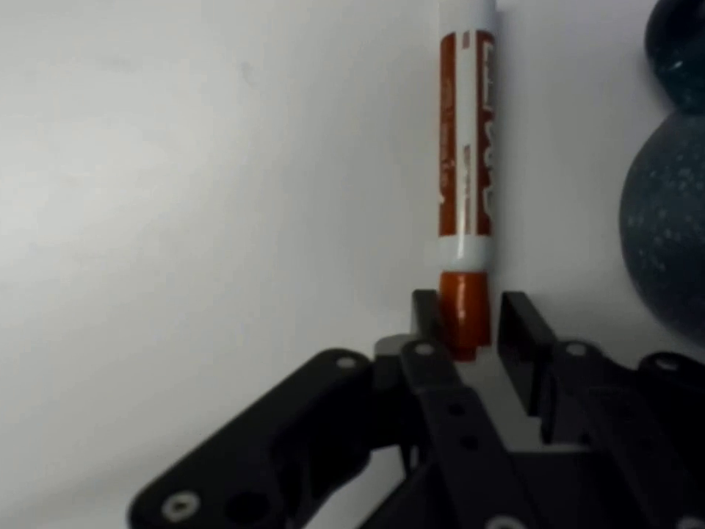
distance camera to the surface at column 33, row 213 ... 175 mm
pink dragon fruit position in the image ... No pink dragon fruit in this image
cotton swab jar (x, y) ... No cotton swab jar in view
